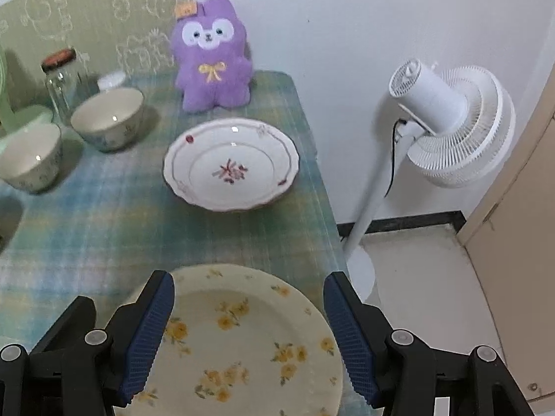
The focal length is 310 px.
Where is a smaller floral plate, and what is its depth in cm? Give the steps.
Location: (234, 162)
Edges: (164, 164), (298, 164)
Size in the image = 298 - 164 = 134 px
Physical size ≈ 17.4 cm
Distance = focal length × physical size / size in the image = 310 × 17.4 / 134 = 40.3 cm
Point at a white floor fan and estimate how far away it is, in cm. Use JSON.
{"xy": [457, 133], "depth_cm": 49.5}
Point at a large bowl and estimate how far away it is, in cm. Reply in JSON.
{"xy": [23, 174], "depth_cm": 34.2}
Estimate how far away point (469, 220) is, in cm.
106.8
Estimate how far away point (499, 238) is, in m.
0.887
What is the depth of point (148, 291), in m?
0.100
